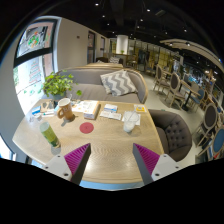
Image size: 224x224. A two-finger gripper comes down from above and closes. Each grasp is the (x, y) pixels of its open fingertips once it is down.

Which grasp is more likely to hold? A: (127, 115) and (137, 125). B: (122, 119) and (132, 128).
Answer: A

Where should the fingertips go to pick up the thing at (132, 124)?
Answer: [[124, 118], [138, 122]]

